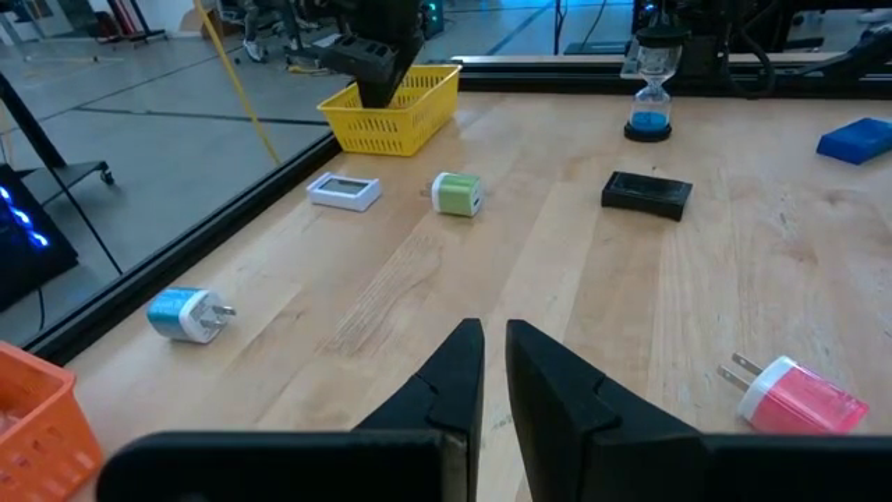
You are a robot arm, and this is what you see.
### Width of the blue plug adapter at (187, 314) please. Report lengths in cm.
about 3.4 centimetres

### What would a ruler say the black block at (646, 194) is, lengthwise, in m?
about 0.060 metres

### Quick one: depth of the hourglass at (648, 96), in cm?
about 44.4 centimetres

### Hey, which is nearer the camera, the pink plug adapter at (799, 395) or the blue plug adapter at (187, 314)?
the pink plug adapter

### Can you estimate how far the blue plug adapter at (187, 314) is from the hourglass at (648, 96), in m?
about 0.440 metres

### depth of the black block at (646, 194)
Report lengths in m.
about 0.347 metres

